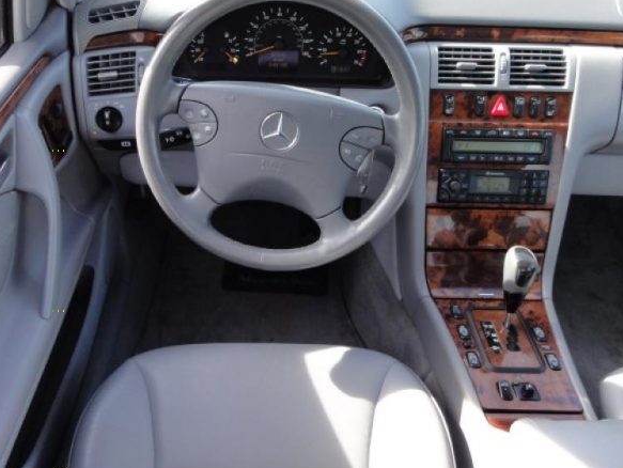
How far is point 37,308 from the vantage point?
146 centimetres

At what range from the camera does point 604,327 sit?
245cm

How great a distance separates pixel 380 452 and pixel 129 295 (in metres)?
1.12

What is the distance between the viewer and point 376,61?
5.67 feet

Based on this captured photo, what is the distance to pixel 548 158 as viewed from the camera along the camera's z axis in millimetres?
1872

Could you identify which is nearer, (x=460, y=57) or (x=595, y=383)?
(x=460, y=57)

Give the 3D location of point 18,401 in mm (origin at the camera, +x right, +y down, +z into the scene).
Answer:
(-531, 303, 1265)

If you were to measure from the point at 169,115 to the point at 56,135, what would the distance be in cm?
31

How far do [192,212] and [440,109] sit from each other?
0.72 metres

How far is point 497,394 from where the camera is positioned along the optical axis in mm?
1551

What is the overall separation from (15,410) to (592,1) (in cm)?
165

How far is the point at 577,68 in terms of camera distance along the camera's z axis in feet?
6.04

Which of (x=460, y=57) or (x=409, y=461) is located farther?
(x=460, y=57)

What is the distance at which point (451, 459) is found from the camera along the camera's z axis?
1.28m

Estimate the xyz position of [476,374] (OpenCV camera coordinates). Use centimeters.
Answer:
(36, 31, 160)

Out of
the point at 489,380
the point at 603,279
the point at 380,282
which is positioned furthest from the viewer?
the point at 603,279

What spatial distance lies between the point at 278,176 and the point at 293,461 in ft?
1.83

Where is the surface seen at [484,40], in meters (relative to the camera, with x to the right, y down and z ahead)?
(0.42, -0.48, 1.81)

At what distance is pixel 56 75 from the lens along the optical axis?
169cm

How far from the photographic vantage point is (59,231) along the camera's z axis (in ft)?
5.05

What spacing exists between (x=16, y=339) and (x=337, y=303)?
1.27 metres

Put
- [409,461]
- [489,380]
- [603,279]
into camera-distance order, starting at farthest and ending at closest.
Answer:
[603,279]
[489,380]
[409,461]
